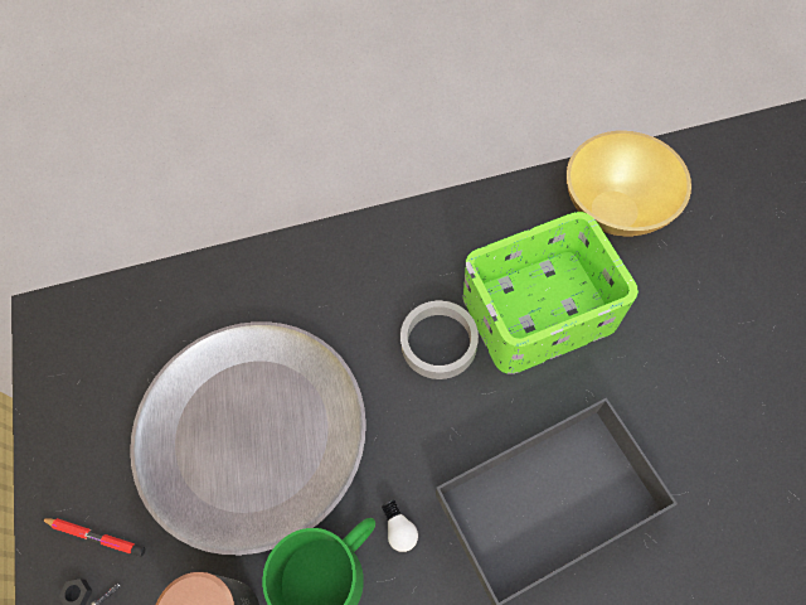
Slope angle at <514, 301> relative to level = 0 deg
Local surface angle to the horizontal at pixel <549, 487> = 0 deg
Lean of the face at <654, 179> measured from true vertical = 33 deg
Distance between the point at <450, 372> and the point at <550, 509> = 18.6 cm
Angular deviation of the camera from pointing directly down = 26 deg
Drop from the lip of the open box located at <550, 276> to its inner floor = 7.8 cm
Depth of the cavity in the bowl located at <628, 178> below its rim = 6.9 cm
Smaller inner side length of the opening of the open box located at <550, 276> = 11.1 cm
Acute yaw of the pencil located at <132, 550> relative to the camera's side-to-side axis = 16 deg
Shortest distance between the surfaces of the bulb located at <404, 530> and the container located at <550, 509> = 3.6 cm
